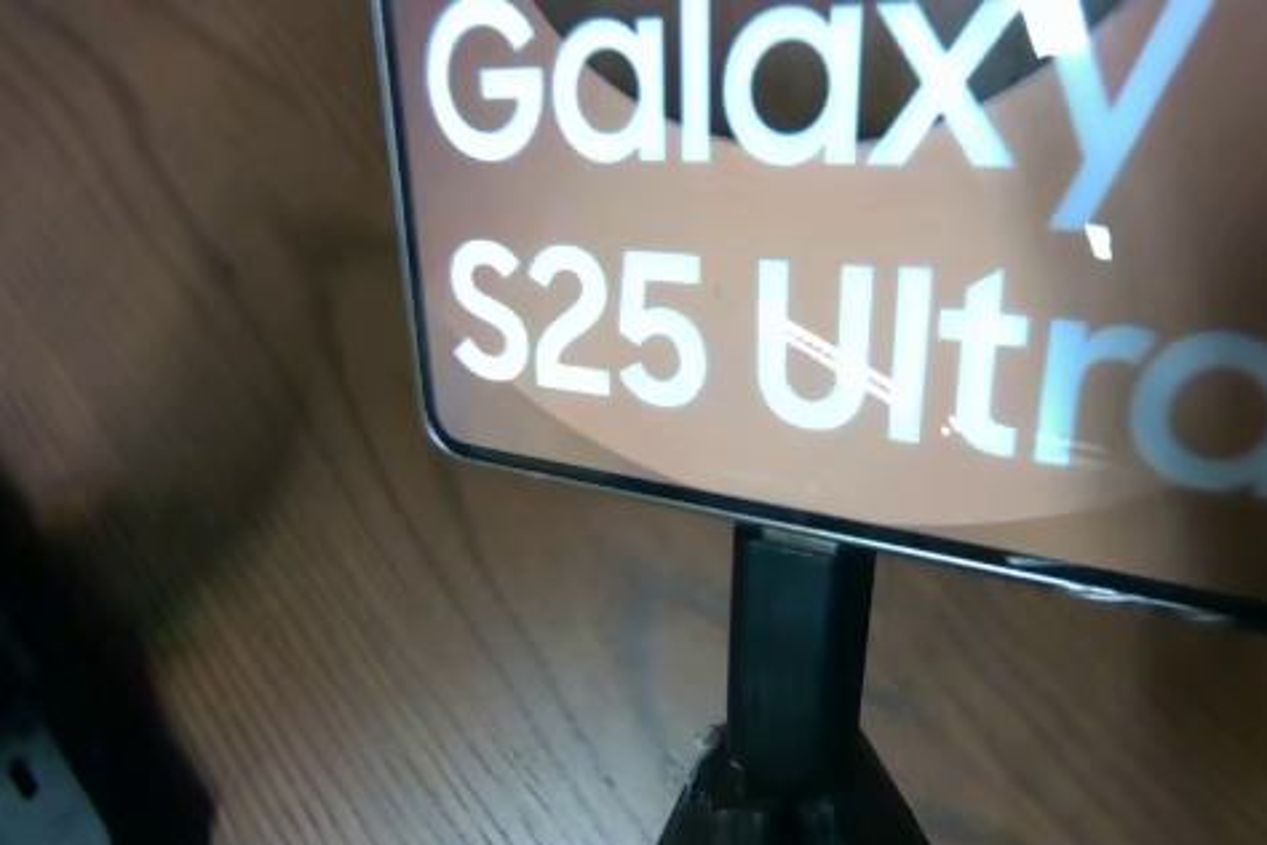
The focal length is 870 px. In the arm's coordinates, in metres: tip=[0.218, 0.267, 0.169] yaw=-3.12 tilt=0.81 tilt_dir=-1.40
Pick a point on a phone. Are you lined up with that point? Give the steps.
Phone: at (950, 282)
Where the gripper would land if it went straight down: (854, 806)
Offset right in the picture: about 0.021 m
Offset up in the picture: about 0.031 m
Picture right, in the arm's axes = (cos(yaw), sin(yaw)) = (cos(-3.12), sin(-3.12)) = (-1.000, -0.022)
Picture up, in the arm's axes = (-sin(yaw), cos(yaw)) = (0.022, -1.000)
Move = offset right * picture right + offset up * picture up = 0.021 * (-1.000, -0.022) + 0.031 * (0.022, -1.000) = (-0.020, -0.031) m
Goal = tip + move = (0.218, 0.267) + (-0.020, -0.031) = (0.198, 0.236) m
Distance to move = sqrt((-0.020)^2 + (-0.031)^2) = 0.037 m
Lined up (within 0.02 m)? 0.037 >= 0.02, so no
